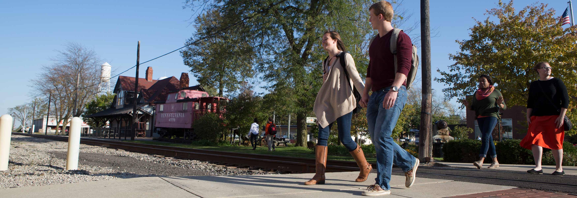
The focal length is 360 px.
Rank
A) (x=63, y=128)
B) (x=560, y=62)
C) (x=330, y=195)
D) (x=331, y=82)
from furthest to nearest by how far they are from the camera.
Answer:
(x=63, y=128), (x=560, y=62), (x=331, y=82), (x=330, y=195)

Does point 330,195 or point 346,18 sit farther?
point 346,18

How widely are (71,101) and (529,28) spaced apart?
50.8 meters

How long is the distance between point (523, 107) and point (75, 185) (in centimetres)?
3624

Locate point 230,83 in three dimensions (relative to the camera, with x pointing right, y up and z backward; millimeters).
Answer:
(-5295, 1408, -32656)

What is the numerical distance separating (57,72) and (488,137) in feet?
167

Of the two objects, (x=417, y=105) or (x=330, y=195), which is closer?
(x=330, y=195)

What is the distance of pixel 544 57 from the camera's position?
14.6 metres

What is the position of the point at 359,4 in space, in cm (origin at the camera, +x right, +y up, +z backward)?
(355, 469, -1788)

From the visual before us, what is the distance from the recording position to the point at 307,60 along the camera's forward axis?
17.7 meters

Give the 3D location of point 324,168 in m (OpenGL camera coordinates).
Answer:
(0.39, -0.76, -3.94)

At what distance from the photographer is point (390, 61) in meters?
3.37

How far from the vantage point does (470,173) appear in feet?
18.1

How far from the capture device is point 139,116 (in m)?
41.6

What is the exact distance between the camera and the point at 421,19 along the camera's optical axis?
28.2ft

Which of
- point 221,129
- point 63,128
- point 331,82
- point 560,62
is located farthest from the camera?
point 63,128

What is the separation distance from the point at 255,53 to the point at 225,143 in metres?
6.56

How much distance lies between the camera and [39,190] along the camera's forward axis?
3398 mm

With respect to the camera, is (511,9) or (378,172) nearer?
(378,172)

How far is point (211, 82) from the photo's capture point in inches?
1325

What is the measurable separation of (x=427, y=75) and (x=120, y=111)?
36168mm

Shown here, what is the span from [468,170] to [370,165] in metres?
2.53

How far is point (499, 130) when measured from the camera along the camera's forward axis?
39.5 feet
